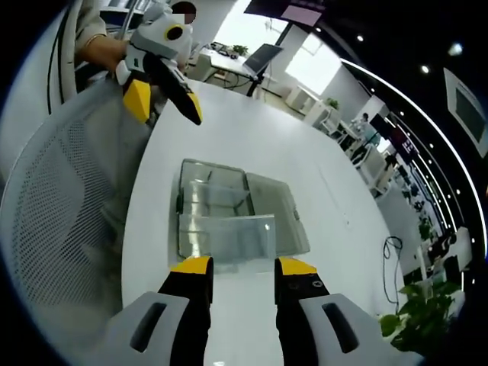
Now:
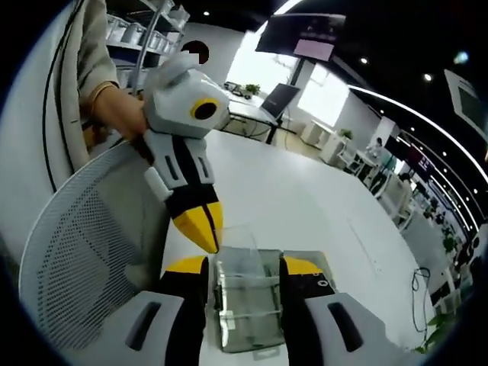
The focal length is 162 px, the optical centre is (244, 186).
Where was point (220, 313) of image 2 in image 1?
[180, 216]
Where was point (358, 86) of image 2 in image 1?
[351, 61]
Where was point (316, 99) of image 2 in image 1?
[305, 66]
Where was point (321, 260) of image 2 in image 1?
[286, 192]
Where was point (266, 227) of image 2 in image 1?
[234, 158]
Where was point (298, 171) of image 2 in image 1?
[273, 121]
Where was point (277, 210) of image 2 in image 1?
[247, 147]
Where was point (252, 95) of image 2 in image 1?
[238, 56]
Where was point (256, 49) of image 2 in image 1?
[245, 11]
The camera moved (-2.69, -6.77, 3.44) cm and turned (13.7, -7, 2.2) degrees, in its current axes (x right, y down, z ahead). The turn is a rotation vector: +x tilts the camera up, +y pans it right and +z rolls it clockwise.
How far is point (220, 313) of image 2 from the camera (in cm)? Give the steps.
Match in image 1: (180, 216)
Lens distortion: too large to triangulate
Depth by eye ≈ 15.9 cm
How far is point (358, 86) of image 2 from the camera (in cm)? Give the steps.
Match in image 1: (351, 61)
Lens distortion: too large to triangulate
Depth by eye ≈ 351.6 cm
